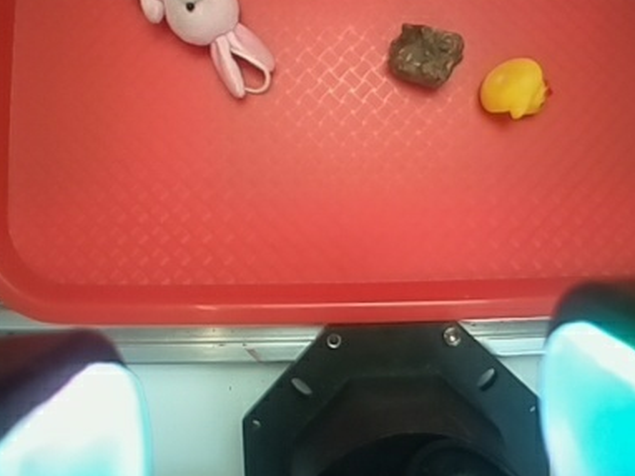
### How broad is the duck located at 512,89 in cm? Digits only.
3.5

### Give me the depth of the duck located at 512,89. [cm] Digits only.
28.1

